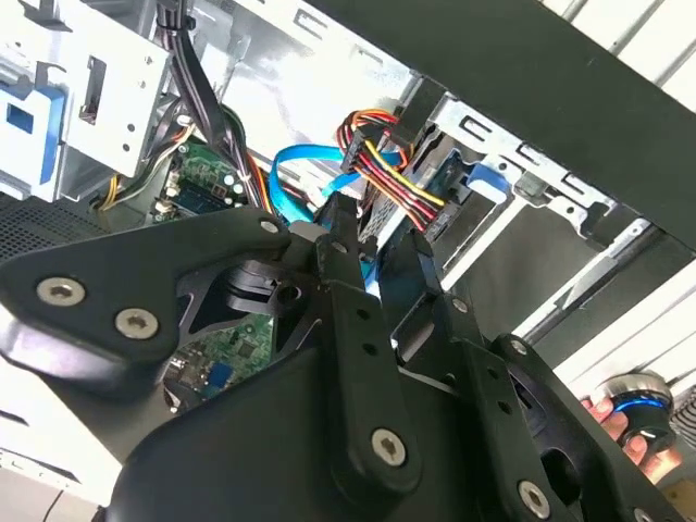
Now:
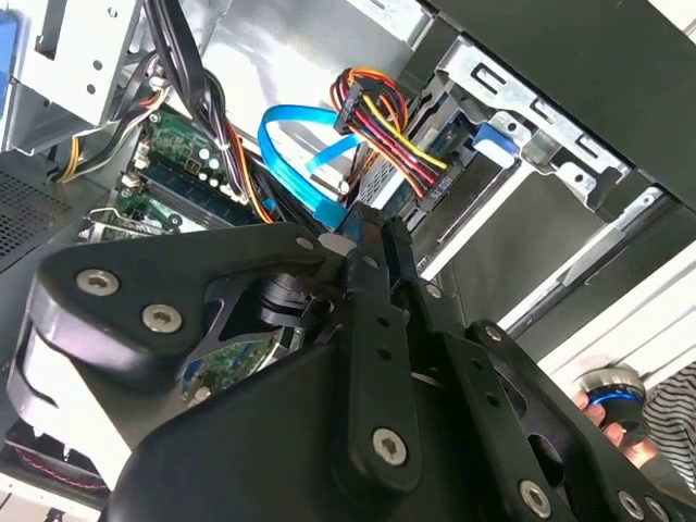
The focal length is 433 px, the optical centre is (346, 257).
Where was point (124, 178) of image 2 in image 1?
[157, 204]
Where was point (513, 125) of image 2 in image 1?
[504, 165]
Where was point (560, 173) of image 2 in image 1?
[552, 205]
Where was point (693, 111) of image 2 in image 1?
[670, 152]
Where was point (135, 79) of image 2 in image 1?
[164, 123]
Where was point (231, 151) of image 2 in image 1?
[252, 182]
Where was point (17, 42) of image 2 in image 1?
[65, 112]
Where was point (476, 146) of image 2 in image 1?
[470, 185]
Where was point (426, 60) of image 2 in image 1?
[418, 114]
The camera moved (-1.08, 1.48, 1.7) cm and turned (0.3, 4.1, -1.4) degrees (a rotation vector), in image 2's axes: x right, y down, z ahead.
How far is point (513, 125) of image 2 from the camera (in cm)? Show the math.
In image 1: (504, 165)
Lens distortion: small
With the camera's turn undone = (504, 165) rotated by (-0.3, -4.1, 1.4) degrees = (472, 173)
Shift in y = 173 − 125 = 48 px
Pixels from centre = 173 − 257 = -84 px
Depth = (focal length × move down − pixels from centre × move ahead) ÷ shift = (433 × 1.48 − (-84) × 1.7) ÷ 48 = (640.84 − (-142.8)) ÷ 48 = 783.64 ÷ 48 = 16.3 cm
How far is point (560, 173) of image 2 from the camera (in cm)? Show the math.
In image 1: (552, 205)
Lens distortion: small
With the camera's turn undone = (552, 205) rotated by (-0.3, -4.1, 1.4) degrees = (516, 213)
Shift in x = 516 − 560 = -44 px
Pixels from centre = 516 − 346 = 170 px
Depth = (focal length × move right − pixels from centre × move ahead) ÷ shift = (433 × (-1.08) − 170 × 1.7) ÷ (-44) = (-467.64 − 289) ÷ (-44) = -756.64 ÷ (-44) = 17.2 cm
